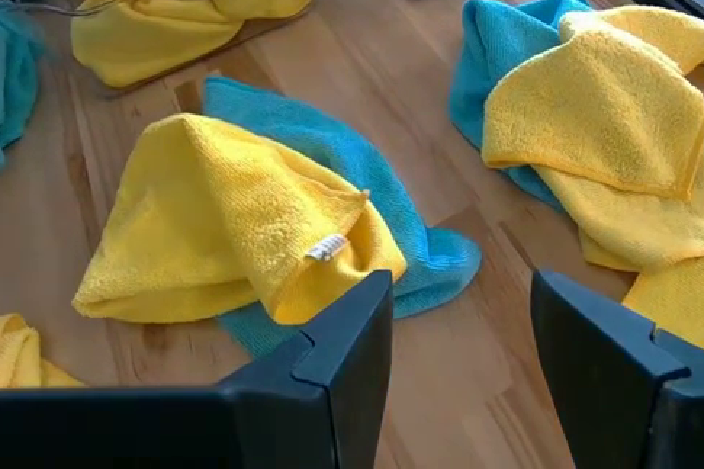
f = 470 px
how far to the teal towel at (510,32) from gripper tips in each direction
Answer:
right: 2.0 inches, up: 2.2 inches and forward: 10.7 inches
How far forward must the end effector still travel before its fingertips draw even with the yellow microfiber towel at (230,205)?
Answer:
approximately 6.7 inches
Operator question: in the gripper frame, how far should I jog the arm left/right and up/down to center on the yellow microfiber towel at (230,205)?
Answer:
left: 5.1 inches and down: 1.7 inches
